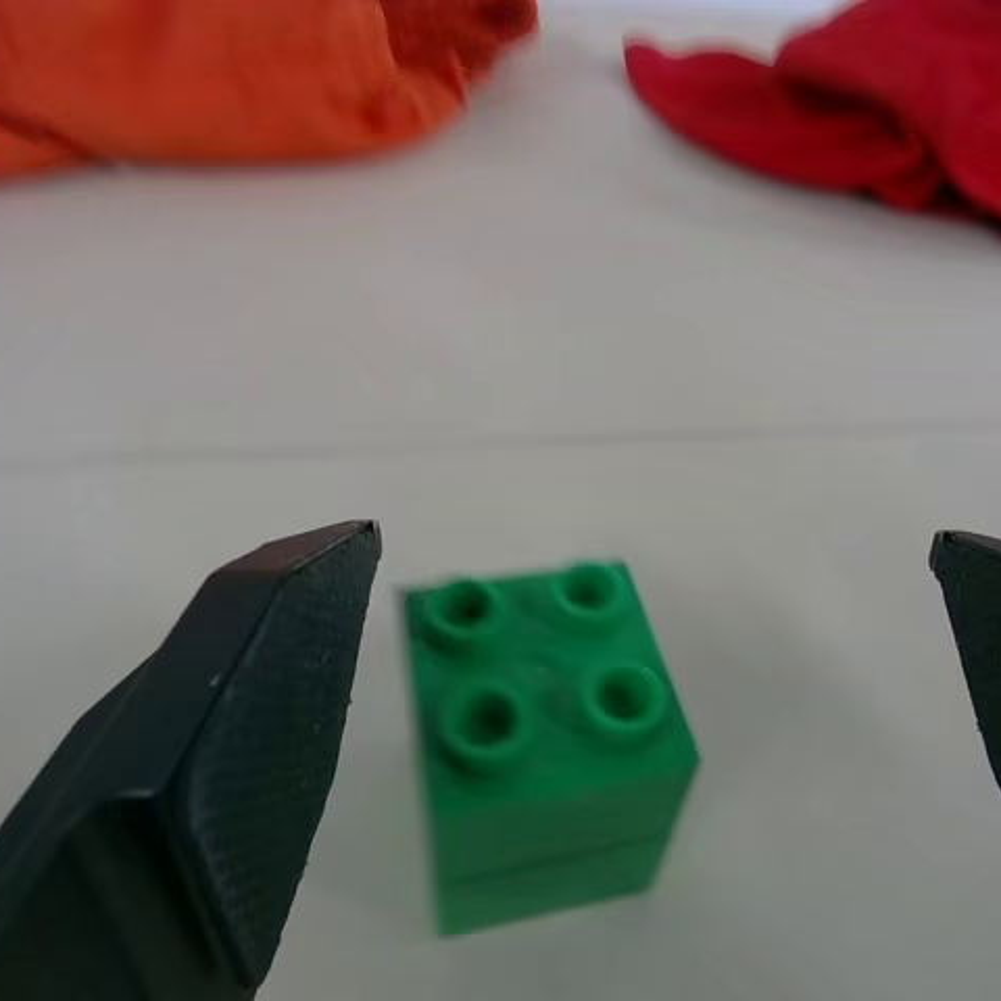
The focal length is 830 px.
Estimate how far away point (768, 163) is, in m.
0.326
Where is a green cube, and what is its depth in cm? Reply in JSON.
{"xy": [555, 741], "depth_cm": 9.8}
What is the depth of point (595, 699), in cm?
10.0
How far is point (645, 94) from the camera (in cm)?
37.2
